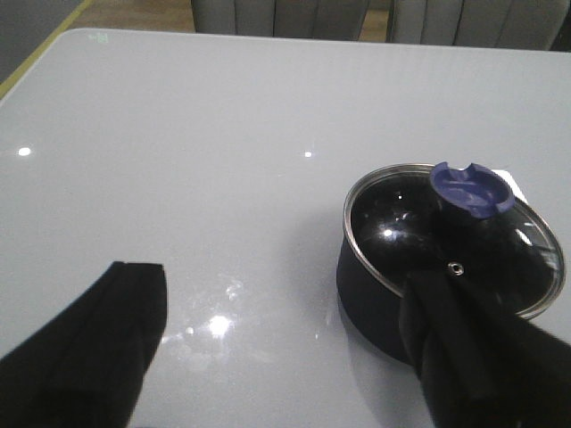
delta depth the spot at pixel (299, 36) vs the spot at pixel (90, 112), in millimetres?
Roughly 685 mm.

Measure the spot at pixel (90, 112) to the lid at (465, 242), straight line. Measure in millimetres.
512 mm or so.

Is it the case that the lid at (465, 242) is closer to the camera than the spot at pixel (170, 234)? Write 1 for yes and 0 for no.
1

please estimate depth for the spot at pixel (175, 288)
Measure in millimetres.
It's roughly 405 mm from the lens.

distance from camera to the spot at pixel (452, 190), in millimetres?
Maybe 324 mm.

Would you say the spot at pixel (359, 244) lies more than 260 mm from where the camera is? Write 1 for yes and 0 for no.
1

